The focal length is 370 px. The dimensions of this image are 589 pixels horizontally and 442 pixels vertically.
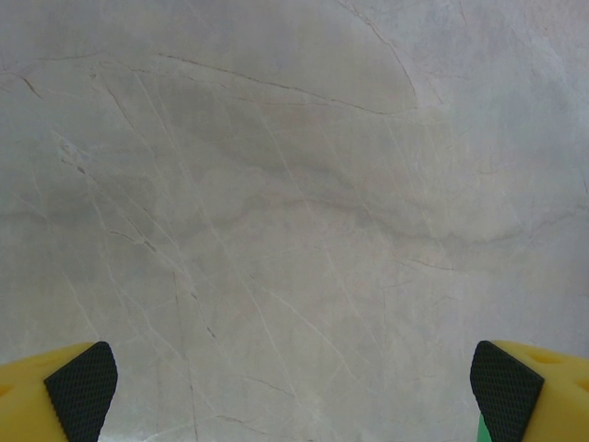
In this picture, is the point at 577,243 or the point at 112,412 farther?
the point at 577,243

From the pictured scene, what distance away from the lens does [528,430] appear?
0.240 feet

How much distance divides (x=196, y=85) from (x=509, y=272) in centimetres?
19.9

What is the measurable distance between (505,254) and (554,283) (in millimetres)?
55

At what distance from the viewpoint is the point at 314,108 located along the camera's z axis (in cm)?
15.2

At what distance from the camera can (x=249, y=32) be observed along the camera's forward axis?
139 millimetres

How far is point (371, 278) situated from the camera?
0.552 ft

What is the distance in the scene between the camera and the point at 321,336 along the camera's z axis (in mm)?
157

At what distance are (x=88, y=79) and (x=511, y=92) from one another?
8.46 inches

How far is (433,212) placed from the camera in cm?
18.5

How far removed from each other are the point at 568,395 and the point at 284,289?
99 millimetres

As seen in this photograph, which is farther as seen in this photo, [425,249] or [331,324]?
[425,249]

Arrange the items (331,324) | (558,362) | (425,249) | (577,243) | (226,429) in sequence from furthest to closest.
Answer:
(577,243) > (425,249) > (331,324) > (226,429) > (558,362)

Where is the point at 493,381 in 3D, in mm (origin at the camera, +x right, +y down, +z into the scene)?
(46, 37, 85)

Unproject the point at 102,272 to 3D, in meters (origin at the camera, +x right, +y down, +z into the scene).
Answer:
(-0.063, 0.017, 0.118)

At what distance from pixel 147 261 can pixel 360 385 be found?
111mm

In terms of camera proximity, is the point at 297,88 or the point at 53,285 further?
the point at 297,88

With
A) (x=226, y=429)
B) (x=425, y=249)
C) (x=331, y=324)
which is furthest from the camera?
(x=425, y=249)

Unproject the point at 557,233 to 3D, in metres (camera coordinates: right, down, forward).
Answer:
(0.170, 0.008, 0.236)

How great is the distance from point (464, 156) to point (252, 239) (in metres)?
0.13

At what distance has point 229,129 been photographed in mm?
136

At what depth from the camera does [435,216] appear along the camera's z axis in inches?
7.33

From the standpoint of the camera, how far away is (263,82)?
0.14 m
